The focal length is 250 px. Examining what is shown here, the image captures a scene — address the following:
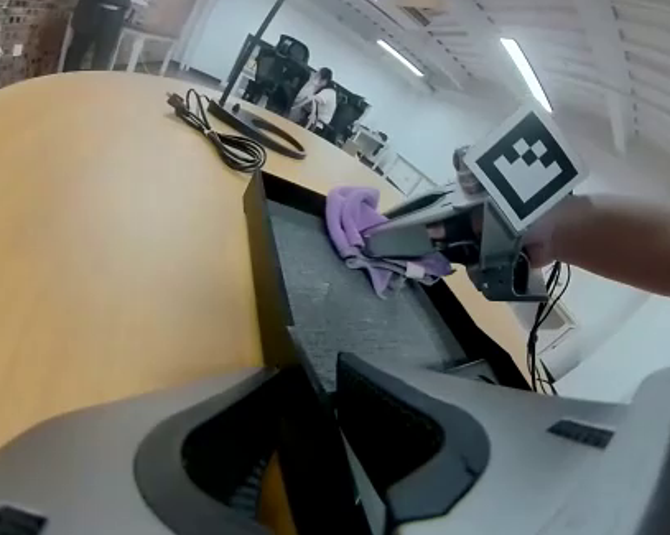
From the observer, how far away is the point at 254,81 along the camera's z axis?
64.63 inches

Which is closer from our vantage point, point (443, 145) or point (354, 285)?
point (354, 285)

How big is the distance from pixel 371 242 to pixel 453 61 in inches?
190.81

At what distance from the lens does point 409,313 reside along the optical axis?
0.772 ft

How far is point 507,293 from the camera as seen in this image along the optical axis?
18.5 cm

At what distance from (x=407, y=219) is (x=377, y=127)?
5151 mm

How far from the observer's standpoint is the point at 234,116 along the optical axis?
14.15 inches

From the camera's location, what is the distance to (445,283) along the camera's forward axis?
288 mm

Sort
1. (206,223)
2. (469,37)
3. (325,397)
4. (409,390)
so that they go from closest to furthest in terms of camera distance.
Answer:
(409,390), (325,397), (206,223), (469,37)

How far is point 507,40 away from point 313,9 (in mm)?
3432

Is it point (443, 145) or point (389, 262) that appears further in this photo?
point (443, 145)

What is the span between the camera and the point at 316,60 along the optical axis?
11.639 feet

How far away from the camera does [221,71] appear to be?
11.419 ft

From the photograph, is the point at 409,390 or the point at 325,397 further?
the point at 325,397

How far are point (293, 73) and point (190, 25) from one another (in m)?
3.821

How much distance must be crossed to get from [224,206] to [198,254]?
70mm

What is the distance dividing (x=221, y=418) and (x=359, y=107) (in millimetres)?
3151

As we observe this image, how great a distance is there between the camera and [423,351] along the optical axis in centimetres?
20.4

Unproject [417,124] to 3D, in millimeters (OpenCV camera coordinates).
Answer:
(1618, -2676, 4189)

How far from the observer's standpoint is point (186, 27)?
2756mm

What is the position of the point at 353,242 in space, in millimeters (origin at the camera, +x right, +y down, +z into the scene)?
(18, -24, 242)

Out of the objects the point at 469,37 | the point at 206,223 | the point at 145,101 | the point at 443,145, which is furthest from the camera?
the point at 443,145

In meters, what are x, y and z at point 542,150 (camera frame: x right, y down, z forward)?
(0.132, -0.068, 0.123)
